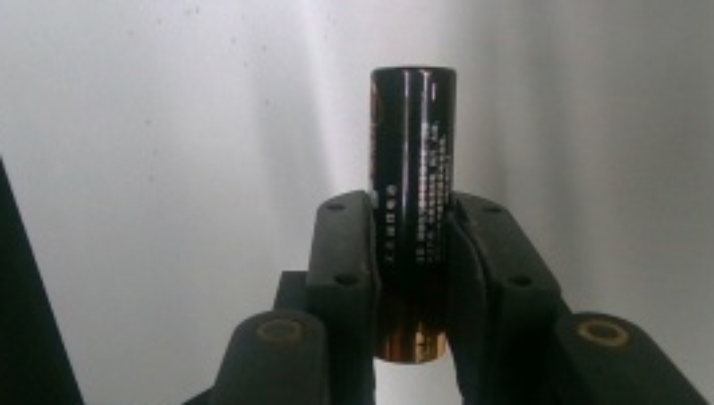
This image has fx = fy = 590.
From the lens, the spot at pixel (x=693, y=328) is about 0.164 m away.
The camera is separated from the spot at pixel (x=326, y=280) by 0.080 m.
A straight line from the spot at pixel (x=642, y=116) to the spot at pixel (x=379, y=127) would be 0.088 m long.
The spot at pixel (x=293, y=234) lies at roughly 0.161 m from the camera.
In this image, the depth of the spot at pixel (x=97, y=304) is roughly 0.166 m.
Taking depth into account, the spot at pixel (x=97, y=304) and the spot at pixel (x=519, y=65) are 0.133 m apart.
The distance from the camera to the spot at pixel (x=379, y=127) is 0.103 m.
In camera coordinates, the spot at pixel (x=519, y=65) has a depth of 0.152 m.
